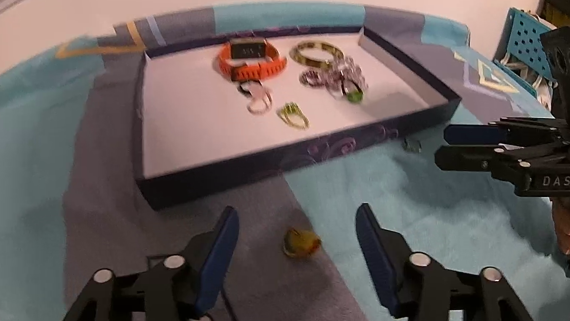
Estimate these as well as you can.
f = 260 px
Judging by the image, how wide do you think the small yellow charm seen at (300, 244) is, in inches?
Answer: 0.8in
which one is more distant the orange watch or the small yellow charm seen at (300, 244)
Answer: the orange watch
Estimate, in the real 3D scene, the distance from the small yellow charm seen at (300, 244) to the orange watch seen at (242, 48). (Unit: inches)
Answer: 8.8in
